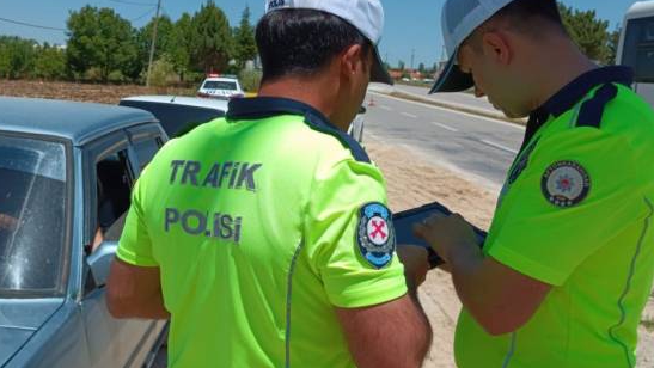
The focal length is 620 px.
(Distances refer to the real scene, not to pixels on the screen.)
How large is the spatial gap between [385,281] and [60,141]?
2.06m

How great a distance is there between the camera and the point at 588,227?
132 cm

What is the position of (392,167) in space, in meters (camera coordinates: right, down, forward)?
(1.32, -0.33, 12.62)

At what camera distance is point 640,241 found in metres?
1.41

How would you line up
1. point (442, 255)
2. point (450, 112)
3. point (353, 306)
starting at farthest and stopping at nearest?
point (450, 112) > point (442, 255) > point (353, 306)

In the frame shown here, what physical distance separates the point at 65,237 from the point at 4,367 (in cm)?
74

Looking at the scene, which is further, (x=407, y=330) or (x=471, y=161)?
(x=471, y=161)

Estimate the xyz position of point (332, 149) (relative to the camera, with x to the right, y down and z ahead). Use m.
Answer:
(0.01, -0.07, 1.19)

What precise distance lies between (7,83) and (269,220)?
68005 mm

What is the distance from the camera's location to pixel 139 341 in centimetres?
306

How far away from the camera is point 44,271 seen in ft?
7.60

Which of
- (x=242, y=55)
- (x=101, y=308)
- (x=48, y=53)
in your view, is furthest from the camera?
(x=48, y=53)

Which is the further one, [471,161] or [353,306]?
[471,161]

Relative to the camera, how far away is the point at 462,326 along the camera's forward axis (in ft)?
5.78

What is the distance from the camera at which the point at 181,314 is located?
1.36 meters

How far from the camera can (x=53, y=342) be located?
2.00m

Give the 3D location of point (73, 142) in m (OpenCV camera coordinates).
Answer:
(-1.14, -0.19, 2.73)

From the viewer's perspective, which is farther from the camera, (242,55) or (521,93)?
(242,55)

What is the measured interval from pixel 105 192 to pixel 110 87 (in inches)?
2380

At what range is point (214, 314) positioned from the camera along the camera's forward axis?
1267mm

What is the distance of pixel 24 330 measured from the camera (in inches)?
78.9

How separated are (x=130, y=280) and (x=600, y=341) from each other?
1.13 meters

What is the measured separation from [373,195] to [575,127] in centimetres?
50
